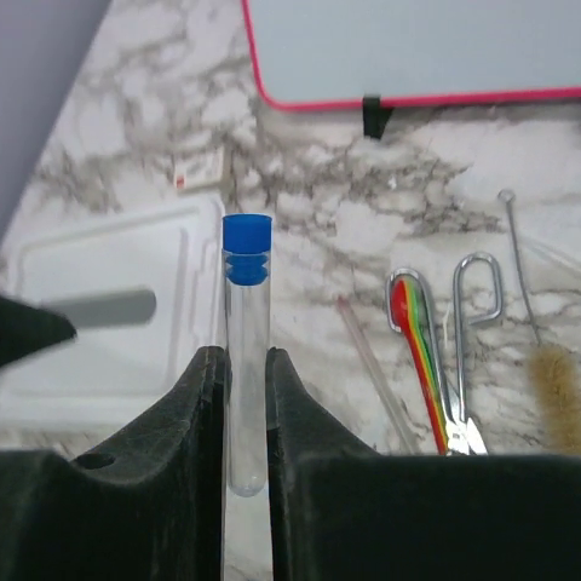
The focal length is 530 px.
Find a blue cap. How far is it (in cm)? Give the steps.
Location: (243, 226)
Edge pixels: (223, 234), (270, 234)
Size in pixels = 270 - 223 = 47 px
Physical size ≈ 1.2 cm
Distance from the camera = focal length · physical size / size in pixels = 530 · 1.2 / 47 = 13.5 cm
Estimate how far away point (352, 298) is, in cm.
39.1
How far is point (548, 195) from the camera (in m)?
0.343
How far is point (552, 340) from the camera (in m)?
0.318
